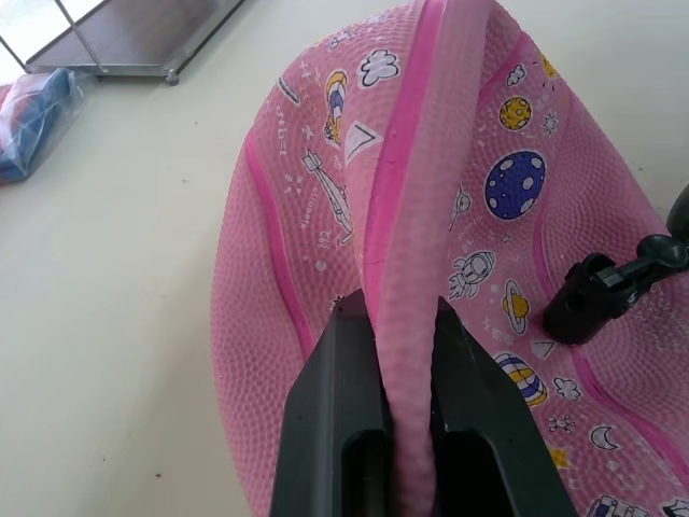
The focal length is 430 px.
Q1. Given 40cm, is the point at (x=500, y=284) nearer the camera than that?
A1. Yes.

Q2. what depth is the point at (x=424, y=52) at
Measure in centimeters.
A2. 7.8

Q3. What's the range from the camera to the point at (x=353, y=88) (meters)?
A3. 0.084

